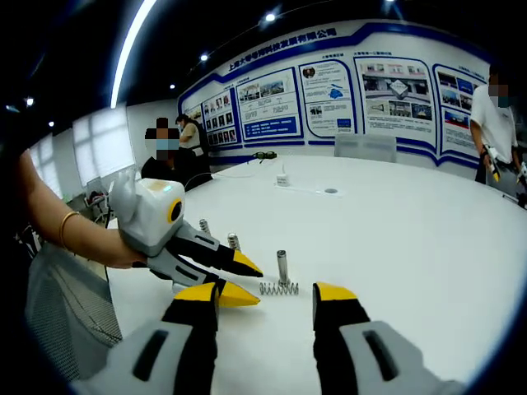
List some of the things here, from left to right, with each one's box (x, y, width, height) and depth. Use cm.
silver metal cylinder: [199, 219, 12, 16]; 30.8 cm
silver metal cylinder: [227, 233, 14, 18]; 25.0 cm
black glasses: [253, 151, 24, 9]; 115.7 cm
metal spring: [259, 282, 40, 13]; 21.1 cm
silver metal cylinder: [277, 250, 13, 36]; 21.6 cm
white power adapter: [277, 173, 13, 14]; 57.9 cm
gray mesh chair: [334, 133, 62, 30]; 86.0 cm

